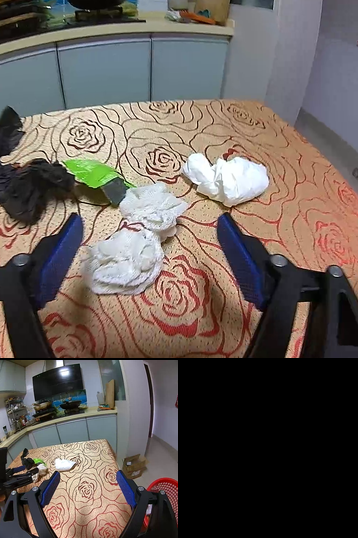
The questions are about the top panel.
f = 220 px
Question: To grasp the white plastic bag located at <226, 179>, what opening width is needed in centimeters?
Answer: The white plastic bag located at <226, 179> has a width of 4.1cm.

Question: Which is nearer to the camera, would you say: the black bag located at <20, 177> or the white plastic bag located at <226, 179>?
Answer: The nearer to the camera, of the black bag located at <20, 177> and the white plastic bag located at <226, 179>, is the black bag.

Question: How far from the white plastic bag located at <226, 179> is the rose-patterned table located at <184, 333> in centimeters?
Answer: The segment joining the rose-patterned table located at <184, 333> and the white plastic bag located at <226, 179> has a length of 13.1cm.

